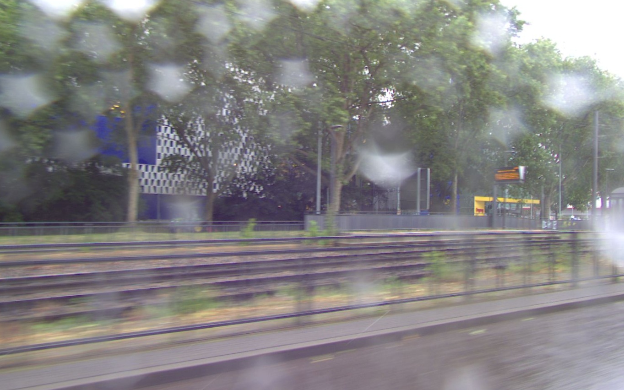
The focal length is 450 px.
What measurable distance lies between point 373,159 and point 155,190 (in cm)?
2588

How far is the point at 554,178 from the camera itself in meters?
59.5

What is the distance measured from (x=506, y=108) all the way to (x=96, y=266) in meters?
38.2

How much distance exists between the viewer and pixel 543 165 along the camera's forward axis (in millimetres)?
51716

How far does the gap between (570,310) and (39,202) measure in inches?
1310

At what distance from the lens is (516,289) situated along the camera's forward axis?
727cm

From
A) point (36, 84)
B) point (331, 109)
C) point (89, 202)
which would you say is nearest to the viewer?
point (36, 84)

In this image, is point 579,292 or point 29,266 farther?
point 29,266

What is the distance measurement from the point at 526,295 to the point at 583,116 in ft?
161

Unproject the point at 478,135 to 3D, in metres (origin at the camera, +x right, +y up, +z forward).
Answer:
(18.14, 6.24, 50.52)

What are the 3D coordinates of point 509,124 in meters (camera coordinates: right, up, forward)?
(16.76, 5.77, 39.53)

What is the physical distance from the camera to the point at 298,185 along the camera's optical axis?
4798cm

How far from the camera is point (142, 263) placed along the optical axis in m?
11.9

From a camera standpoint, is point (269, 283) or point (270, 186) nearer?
point (269, 283)

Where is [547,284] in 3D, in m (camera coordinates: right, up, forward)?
(4.05, -1.49, 8.00)

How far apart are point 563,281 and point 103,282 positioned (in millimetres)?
9040

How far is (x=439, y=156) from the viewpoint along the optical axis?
42.3 m

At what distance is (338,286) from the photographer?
27.0 feet

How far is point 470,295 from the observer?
6644 mm

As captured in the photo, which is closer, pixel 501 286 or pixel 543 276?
pixel 501 286

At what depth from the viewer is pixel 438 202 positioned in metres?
64.6

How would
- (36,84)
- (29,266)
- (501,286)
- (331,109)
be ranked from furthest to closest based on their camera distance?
(331,109), (36,84), (29,266), (501,286)

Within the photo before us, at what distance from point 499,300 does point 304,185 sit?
4724cm
